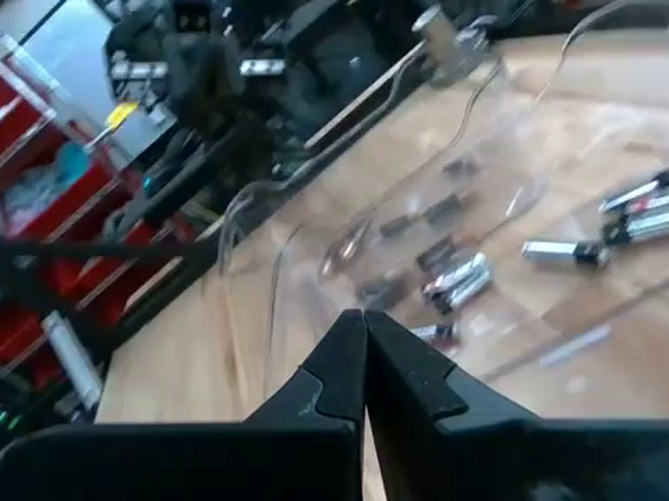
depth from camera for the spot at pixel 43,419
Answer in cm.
About 67.2 cm.
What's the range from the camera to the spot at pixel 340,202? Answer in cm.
About 56.3 cm.
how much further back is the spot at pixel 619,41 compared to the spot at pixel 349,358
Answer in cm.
About 35.3 cm.
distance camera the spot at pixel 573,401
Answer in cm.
About 23.0 cm.
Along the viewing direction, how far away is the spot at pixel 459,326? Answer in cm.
About 31.0 cm.
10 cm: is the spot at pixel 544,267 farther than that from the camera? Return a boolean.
True
